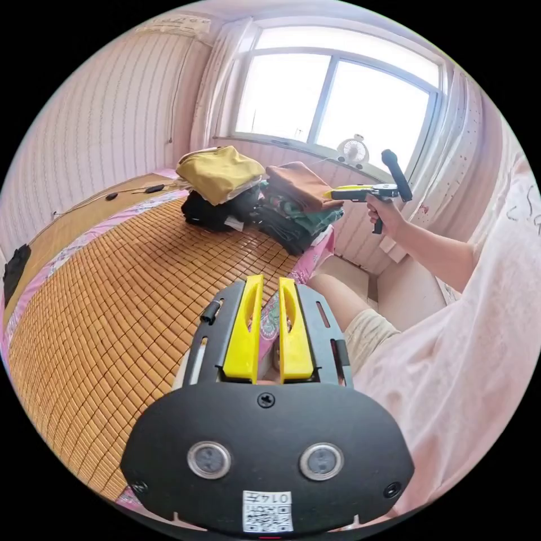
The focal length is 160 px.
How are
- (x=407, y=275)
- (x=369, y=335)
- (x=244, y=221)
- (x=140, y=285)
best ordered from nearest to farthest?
(x=369, y=335) < (x=140, y=285) < (x=244, y=221) < (x=407, y=275)

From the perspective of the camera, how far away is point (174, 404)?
4.0cm

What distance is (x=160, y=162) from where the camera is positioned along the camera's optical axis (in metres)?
1.373

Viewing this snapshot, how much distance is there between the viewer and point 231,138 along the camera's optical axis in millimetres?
1433

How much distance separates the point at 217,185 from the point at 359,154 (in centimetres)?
122.4

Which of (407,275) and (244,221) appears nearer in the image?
(244,221)

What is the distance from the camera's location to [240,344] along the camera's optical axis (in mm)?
71

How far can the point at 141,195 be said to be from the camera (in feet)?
2.815

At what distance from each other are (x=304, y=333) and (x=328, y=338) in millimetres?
13

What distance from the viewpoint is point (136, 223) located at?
618 mm

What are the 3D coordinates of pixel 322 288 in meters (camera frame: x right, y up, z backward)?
(0.152, -0.040, -0.472)

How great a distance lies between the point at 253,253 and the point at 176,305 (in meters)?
0.338

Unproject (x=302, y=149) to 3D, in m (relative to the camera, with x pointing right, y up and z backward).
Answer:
(0.279, 1.181, -1.195)

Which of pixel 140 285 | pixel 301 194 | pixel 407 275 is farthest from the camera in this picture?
pixel 407 275

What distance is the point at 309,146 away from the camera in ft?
3.864

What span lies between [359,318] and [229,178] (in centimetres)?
59.8

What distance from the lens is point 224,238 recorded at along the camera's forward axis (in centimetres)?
64.0

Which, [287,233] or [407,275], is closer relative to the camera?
[287,233]

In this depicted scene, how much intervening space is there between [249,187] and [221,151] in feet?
0.700

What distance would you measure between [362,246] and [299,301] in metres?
1.662

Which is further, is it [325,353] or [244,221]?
[244,221]

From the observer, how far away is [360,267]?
1599mm

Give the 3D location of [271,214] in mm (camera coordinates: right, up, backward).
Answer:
(-5, 266, -665)
